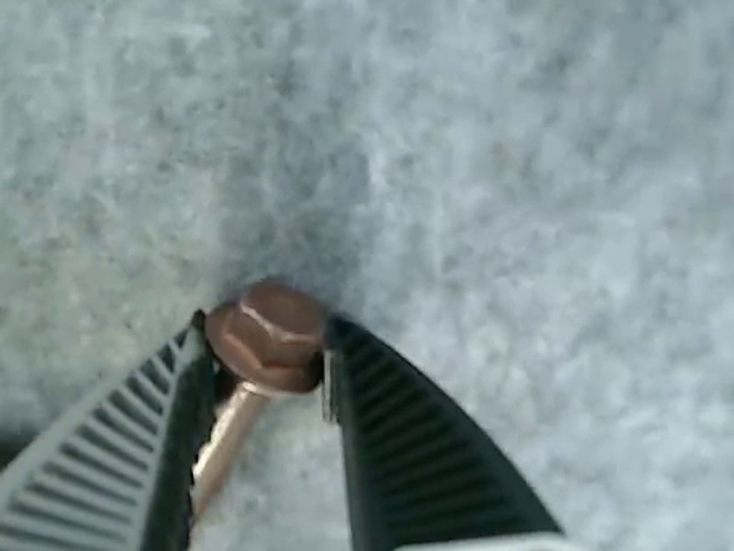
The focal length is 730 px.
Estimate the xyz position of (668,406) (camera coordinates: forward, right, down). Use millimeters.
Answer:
(126, 50, 22)

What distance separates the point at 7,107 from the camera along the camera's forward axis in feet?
0.358

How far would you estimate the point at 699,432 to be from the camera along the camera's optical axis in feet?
0.421

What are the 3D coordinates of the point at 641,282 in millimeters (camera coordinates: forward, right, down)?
(119, 43, 1)

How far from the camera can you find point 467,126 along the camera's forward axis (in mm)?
110

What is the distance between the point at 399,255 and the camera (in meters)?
0.117

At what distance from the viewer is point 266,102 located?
4.28 inches

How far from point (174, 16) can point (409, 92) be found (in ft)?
0.120

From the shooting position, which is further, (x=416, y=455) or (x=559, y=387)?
(x=559, y=387)

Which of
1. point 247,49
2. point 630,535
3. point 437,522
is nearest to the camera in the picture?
point 437,522

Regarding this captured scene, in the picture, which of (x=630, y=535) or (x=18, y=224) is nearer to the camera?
(x=18, y=224)

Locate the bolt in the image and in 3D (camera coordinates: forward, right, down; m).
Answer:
[263, 327], at (0.107, -0.015, 0.008)

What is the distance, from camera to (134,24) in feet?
0.344

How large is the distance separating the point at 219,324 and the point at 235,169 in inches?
0.96

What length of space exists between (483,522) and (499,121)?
0.057 meters

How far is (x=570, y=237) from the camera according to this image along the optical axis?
116 mm

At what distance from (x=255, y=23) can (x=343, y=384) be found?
2.13 inches

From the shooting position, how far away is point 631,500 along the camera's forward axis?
0.437 ft
